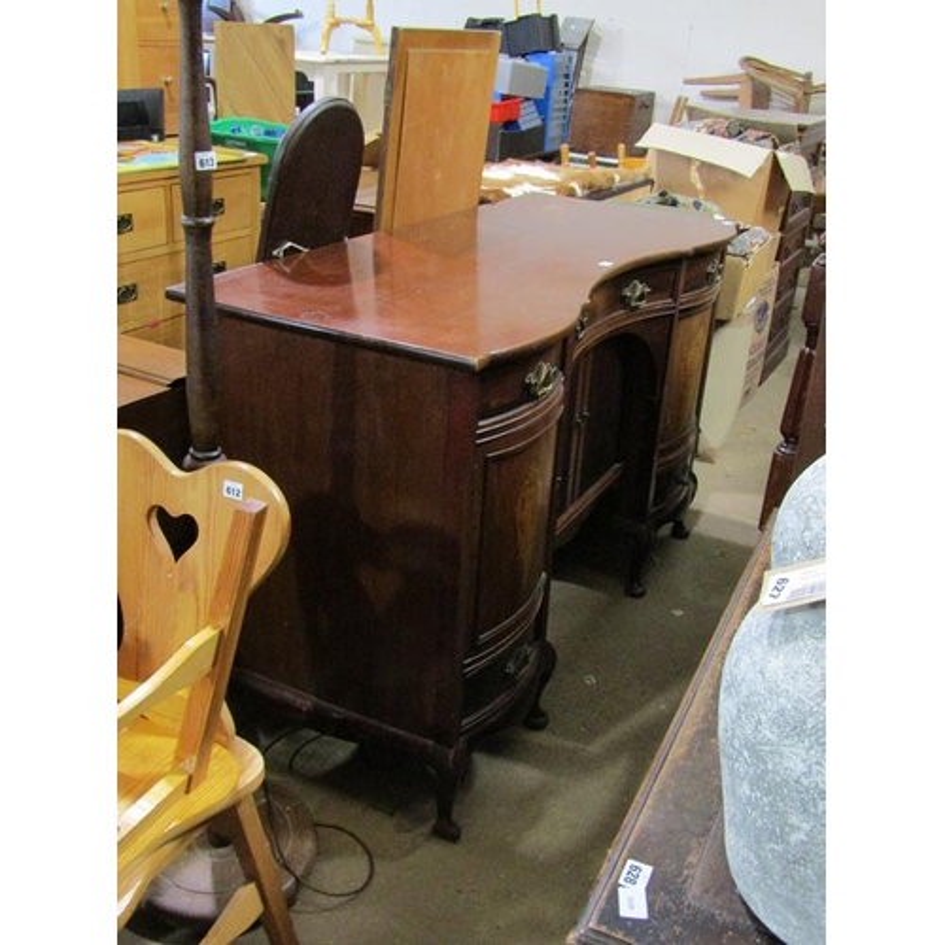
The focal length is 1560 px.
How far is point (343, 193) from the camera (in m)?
4.119
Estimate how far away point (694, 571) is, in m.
4.981
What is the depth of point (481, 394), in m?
3.498
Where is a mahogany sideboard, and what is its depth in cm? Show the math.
Position in the image: (452, 450)
Opposite edges: (305, 722), (583, 201)
Size in pixels = sqrt((583 - 305)**2 + (722 - 201)**2) = 591 px
Physical size ~ 142.4 cm
Depth = focal length * physical size / size in pixels = 1560 * 142.4 / 591 = 375.9 cm
